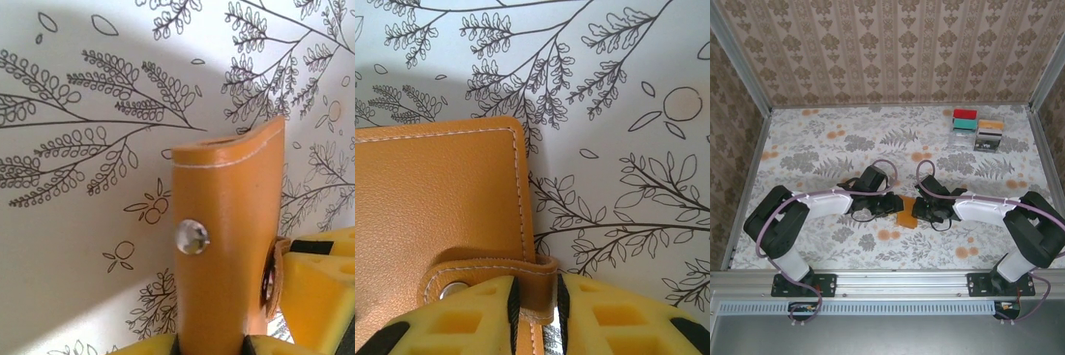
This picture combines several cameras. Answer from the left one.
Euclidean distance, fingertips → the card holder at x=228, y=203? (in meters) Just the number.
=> 0.041
